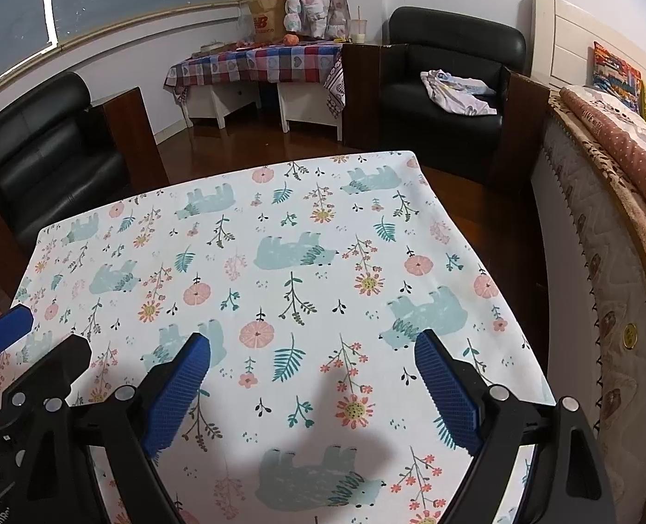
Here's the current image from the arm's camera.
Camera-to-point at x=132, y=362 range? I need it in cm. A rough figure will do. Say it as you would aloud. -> Sixteen centimetres
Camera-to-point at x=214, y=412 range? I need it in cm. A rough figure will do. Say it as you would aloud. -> Fourteen centimetres
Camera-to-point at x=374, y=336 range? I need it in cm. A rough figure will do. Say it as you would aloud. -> Eighteen centimetres
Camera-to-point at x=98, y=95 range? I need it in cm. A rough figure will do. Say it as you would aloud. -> One hundred nine centimetres
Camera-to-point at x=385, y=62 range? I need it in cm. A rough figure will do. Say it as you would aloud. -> One hundred centimetres
